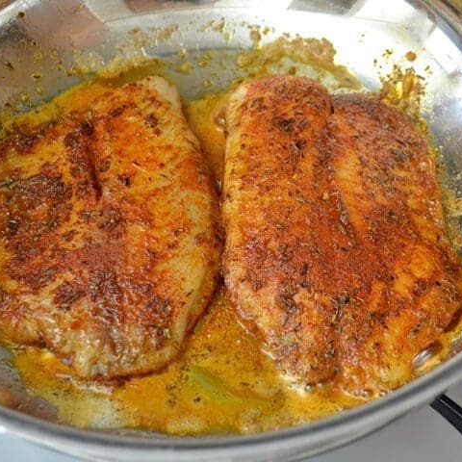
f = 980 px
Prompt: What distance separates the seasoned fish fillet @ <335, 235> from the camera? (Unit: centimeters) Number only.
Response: 39.8

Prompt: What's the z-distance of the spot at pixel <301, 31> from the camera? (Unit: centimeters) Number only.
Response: 49.6

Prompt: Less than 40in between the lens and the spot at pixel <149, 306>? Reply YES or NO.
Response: YES.

